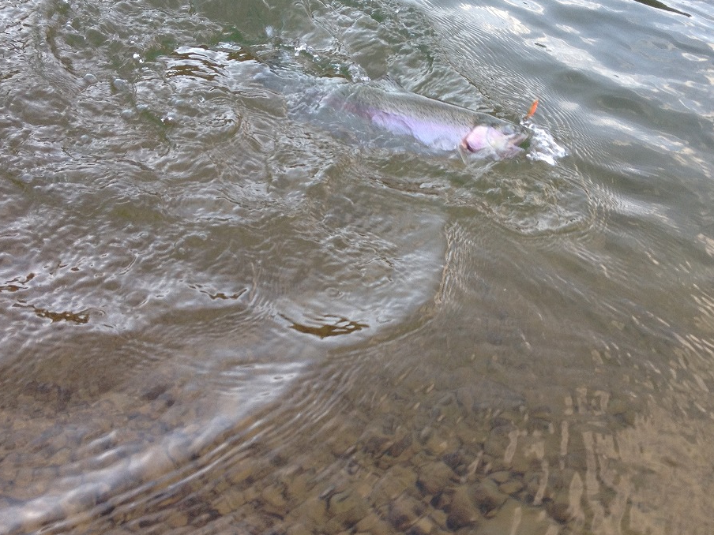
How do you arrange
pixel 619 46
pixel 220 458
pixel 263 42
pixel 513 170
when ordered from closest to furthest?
pixel 220 458, pixel 513 170, pixel 263 42, pixel 619 46

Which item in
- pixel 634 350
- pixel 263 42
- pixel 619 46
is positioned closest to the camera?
pixel 634 350

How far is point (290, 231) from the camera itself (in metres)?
3.19

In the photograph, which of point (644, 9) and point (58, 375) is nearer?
point (58, 375)

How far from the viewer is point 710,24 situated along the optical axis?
6202 millimetres

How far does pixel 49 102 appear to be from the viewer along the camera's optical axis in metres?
3.72

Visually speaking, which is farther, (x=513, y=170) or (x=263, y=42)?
(x=263, y=42)

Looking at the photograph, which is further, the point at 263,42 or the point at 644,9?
the point at 644,9

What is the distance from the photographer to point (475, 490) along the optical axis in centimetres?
223

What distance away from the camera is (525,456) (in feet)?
7.71

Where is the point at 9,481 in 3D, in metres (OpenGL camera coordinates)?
(-1.06, -0.66, -2.09)

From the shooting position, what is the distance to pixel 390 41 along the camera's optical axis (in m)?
5.20

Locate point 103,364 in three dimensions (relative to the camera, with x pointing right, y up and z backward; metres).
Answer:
(-0.93, -0.36, -2.49)

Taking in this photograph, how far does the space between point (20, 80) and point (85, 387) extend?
2.25 m

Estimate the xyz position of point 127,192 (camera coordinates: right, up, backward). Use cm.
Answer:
(-110, 36, -325)

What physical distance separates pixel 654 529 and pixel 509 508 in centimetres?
49

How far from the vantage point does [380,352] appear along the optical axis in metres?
2.69

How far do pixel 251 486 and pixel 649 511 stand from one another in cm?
135

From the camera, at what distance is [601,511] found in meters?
2.20

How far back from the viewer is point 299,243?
3.14m

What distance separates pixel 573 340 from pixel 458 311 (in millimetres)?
521

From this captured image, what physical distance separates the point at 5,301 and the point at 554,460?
218 cm

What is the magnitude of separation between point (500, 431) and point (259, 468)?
886 millimetres
